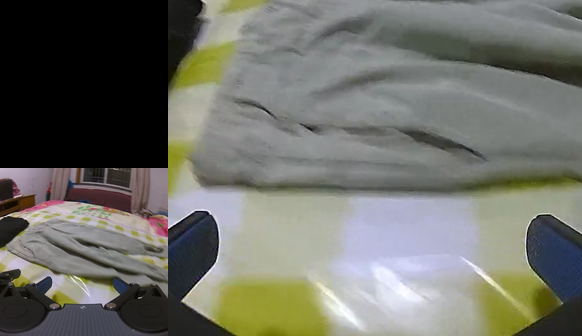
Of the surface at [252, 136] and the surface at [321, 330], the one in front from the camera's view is the surface at [321, 330].
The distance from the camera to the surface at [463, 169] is 229 mm.
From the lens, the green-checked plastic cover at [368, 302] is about 180 mm away.
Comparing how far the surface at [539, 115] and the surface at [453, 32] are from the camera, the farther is the surface at [453, 32].
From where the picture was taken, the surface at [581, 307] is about 76 mm away.
